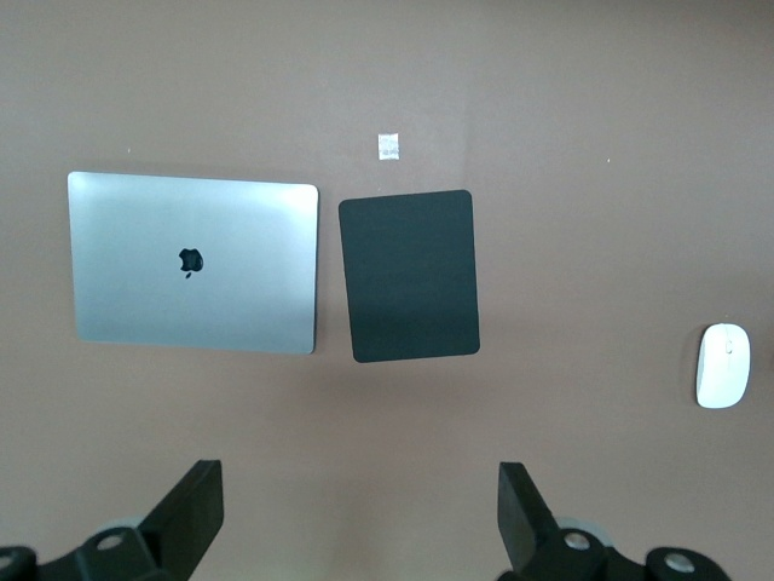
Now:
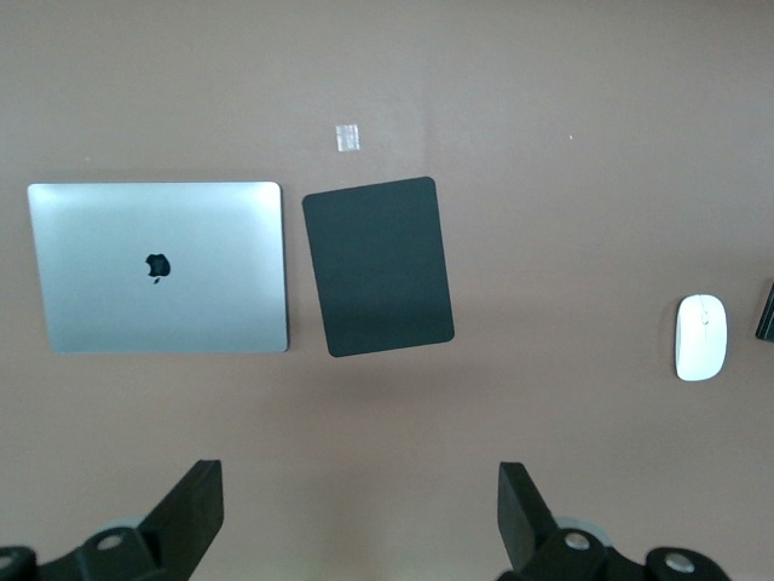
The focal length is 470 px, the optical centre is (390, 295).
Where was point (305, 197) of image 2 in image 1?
[342, 202]
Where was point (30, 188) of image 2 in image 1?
[70, 175]
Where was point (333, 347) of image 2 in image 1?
[358, 353]
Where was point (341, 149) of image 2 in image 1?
[381, 157]
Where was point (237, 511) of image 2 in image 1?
[250, 510]
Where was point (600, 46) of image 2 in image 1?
[643, 73]
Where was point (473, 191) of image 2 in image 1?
[508, 207]
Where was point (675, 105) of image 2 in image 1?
[713, 136]
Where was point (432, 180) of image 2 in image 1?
[469, 194]
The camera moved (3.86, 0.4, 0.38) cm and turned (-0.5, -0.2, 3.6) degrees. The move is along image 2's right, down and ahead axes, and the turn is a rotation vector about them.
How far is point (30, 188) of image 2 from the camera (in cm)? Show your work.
In image 1: (70, 175)
Lens distortion: small
Without the rotation = (70, 175) rotated by (0.5, 0.2, -3.6) degrees = (65, 191)
Parallax in x = 65 − 30 = 35 px
Pixels from centre = 65 − 390 = -325 px
Depth = (focal length × move right − pixels from centre × move ahead) ÷ parallax = (470 × 3.86 − (-325) × 0.38) ÷ 35 = (1814.2 − (-123.5)) ÷ 35 = 1937.7 ÷ 35 = 55.4 cm
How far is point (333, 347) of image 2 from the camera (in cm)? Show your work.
In image 1: (358, 353)
Lens distortion: small
Without the rotation = (358, 353) rotated by (0.5, 0.2, -3.6) degrees = (363, 351)
Parallax in x = 363 − 333 = 30 px
Pixels from centre = 363 − 390 = -27 px
Depth = (focal length × move right − pixels from centre × move ahead) ÷ parallax = (470 × 3.86 − (-27) × 0.38) ÷ 30 = (1814.2 − (-10.26)) ÷ 30 = 1824.46 ÷ 30 = 60.8 cm
